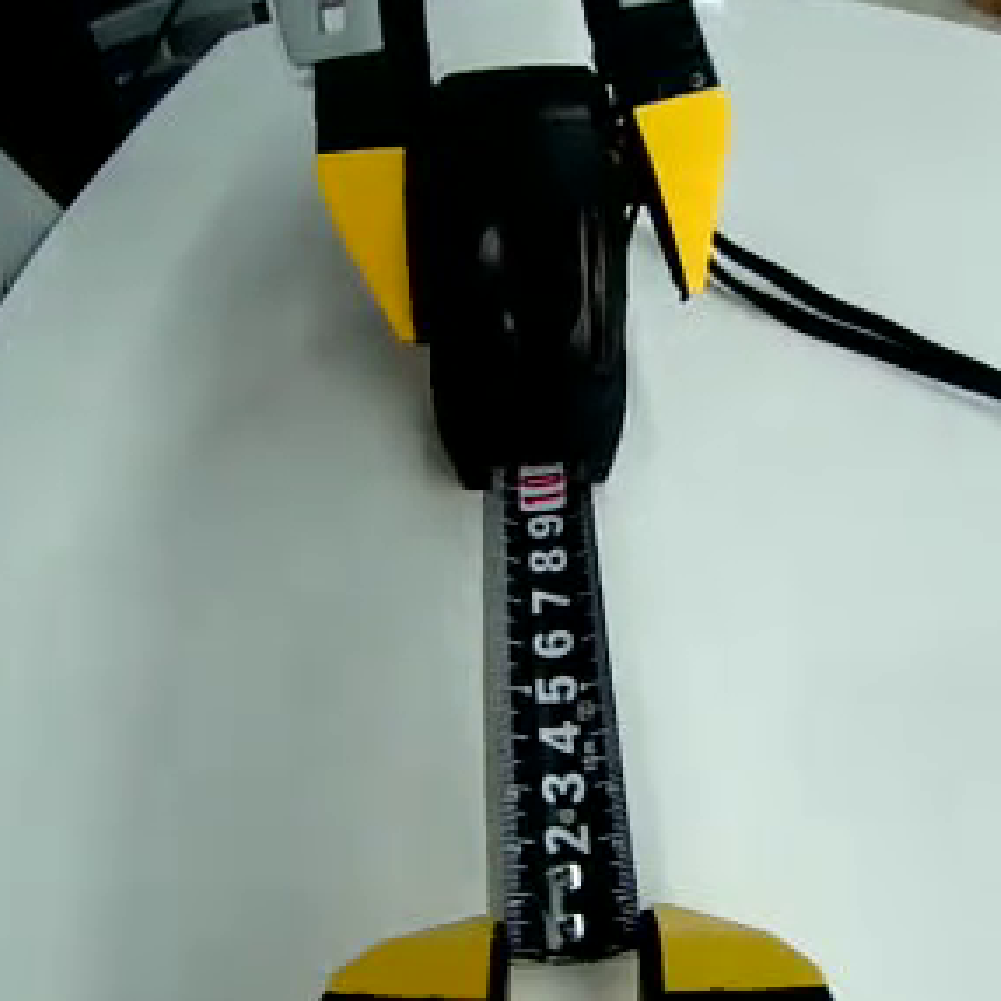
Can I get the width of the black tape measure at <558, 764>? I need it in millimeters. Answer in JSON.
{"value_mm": 23}

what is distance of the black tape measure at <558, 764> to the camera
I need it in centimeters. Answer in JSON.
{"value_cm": 12.8}

